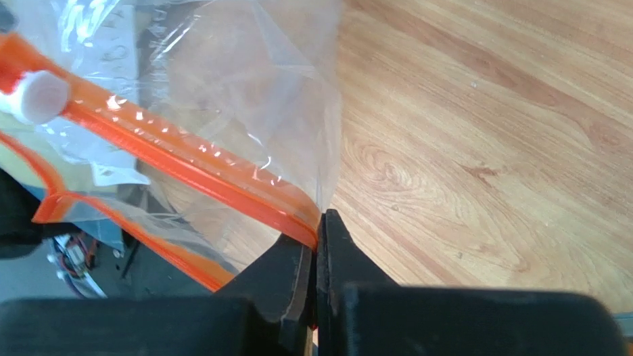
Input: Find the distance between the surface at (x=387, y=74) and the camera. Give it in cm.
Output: 32.3 centimeters
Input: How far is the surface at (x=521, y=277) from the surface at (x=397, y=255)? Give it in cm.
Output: 8.7 centimeters
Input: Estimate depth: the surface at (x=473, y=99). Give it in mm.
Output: 296 millimeters
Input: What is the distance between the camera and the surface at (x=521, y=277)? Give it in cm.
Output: 29.4 centimeters
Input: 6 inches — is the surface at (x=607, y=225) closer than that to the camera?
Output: No
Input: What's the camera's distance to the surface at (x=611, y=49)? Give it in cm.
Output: 25.5 centimeters
